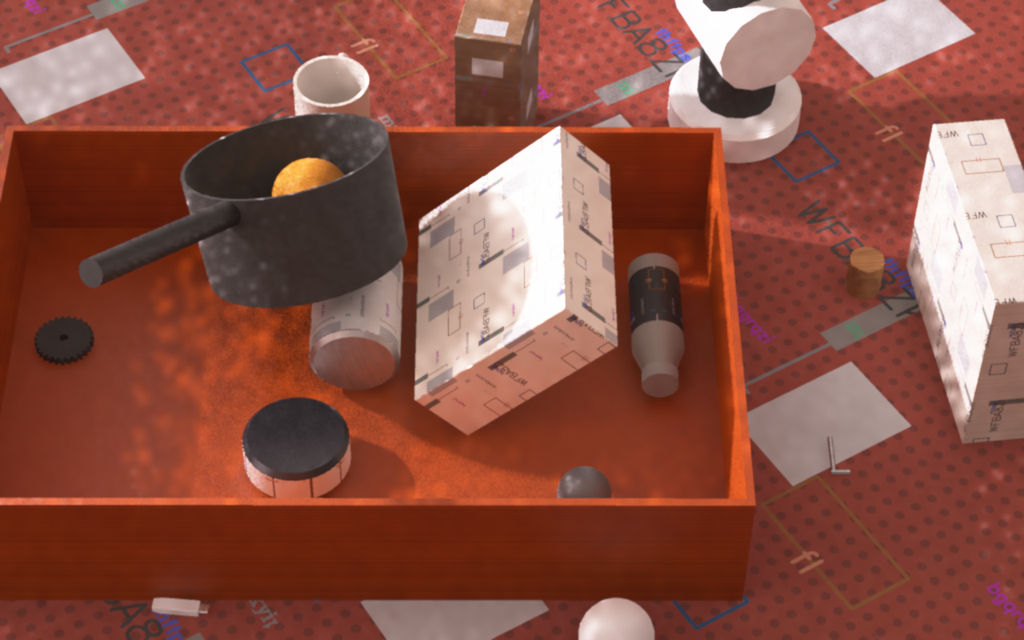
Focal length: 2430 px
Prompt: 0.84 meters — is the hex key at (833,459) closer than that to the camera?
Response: No

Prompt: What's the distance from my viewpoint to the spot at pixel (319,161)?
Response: 2.00 meters

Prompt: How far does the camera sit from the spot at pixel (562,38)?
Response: 2.30 meters

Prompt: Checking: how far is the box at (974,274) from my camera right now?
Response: 1.90 meters

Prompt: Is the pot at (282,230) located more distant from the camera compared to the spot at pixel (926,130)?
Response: No

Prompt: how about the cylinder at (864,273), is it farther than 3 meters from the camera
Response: No

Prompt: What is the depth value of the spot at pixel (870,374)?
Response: 2.03 meters

